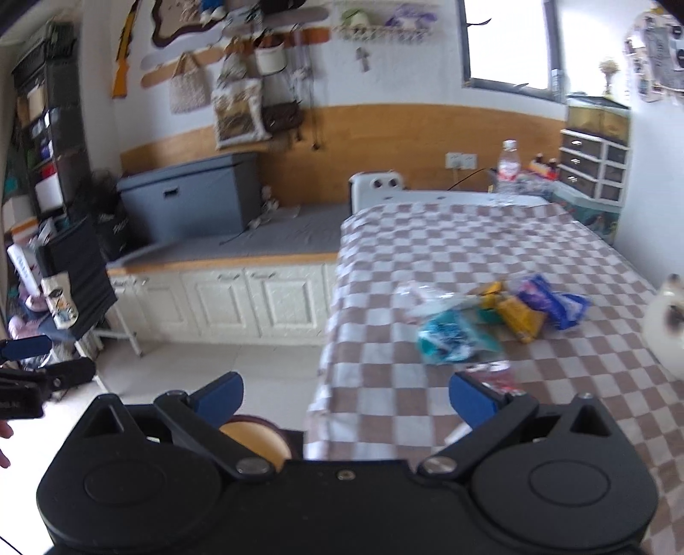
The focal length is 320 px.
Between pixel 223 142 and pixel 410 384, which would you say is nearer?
pixel 410 384

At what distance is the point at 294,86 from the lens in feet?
4.426

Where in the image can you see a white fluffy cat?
(664, 315)

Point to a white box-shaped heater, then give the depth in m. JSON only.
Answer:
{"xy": [379, 187], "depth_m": 1.271}

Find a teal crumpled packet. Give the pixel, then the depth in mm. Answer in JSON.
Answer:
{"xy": [444, 337], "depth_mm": 358}

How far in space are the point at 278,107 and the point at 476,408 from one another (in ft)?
5.416

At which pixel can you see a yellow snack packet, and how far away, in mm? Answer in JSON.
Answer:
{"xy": [520, 319], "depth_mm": 384}

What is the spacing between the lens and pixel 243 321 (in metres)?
1.468

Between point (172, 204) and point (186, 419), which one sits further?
point (172, 204)

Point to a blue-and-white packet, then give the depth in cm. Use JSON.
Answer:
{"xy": [551, 302], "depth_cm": 39.2}

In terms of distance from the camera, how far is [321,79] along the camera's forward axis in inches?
52.63

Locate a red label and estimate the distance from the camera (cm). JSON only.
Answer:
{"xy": [509, 167], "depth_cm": 77.3}

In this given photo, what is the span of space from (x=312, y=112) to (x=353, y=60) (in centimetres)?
35.5

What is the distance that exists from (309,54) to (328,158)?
0.588 metres

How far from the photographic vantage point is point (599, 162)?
3.070ft

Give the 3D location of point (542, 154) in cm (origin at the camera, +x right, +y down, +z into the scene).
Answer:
(109.3, -80.6, 143.2)

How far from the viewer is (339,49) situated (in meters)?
1.245

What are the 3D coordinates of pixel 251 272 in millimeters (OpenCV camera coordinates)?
(-418, -105, 1310)

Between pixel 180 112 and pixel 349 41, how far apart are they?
3.337ft

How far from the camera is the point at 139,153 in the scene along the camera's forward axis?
154.4 centimetres

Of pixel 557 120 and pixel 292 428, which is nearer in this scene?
pixel 292 428

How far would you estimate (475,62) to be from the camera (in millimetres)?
1275

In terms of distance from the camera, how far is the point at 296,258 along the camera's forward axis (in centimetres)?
123.0
